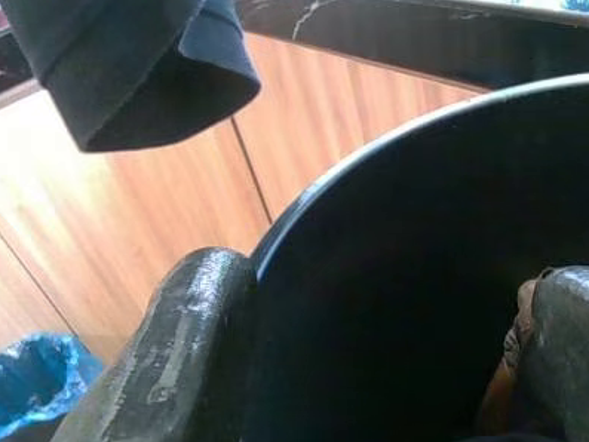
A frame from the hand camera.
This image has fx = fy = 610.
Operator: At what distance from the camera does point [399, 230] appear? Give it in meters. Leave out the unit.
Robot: 0.315
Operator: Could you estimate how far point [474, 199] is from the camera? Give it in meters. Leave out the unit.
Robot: 0.325
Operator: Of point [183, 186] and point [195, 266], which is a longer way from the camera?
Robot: point [183, 186]
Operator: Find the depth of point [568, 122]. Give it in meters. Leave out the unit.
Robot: 0.298
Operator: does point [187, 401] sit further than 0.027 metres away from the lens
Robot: Yes
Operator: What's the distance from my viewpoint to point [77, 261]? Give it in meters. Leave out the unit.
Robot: 1.330
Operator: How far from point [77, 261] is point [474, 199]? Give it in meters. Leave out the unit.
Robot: 1.156
